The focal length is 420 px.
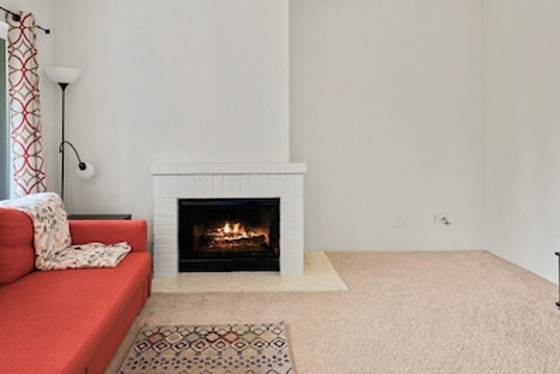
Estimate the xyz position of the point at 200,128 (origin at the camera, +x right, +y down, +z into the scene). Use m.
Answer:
(-0.73, -0.54, 3.70)

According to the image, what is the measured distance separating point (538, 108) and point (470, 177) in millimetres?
1069

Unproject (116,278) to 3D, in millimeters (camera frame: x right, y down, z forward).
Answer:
(-927, 506, 2361)

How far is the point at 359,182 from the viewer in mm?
4511

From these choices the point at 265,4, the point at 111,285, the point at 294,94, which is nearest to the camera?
the point at 111,285

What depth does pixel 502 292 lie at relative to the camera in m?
3.43

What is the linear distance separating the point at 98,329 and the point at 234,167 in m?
2.00

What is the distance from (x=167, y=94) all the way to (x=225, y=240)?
1.42 meters

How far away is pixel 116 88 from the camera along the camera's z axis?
361 centimetres

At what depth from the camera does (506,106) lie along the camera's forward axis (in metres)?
4.12

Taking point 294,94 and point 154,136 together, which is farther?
point 294,94

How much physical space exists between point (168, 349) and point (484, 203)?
11.9ft

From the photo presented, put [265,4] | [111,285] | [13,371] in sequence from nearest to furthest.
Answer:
[13,371] < [111,285] < [265,4]

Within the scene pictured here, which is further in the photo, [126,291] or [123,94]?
[123,94]

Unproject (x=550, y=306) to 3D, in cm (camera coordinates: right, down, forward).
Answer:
(188, 81, 318)

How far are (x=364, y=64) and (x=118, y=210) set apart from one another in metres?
2.87

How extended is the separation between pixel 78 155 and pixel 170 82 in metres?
1.06

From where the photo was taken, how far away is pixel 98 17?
352 cm

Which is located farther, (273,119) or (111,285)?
(273,119)

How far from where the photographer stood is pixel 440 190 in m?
4.58

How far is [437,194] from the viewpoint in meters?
4.58

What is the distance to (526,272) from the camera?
393 cm

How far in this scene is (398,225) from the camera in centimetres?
459
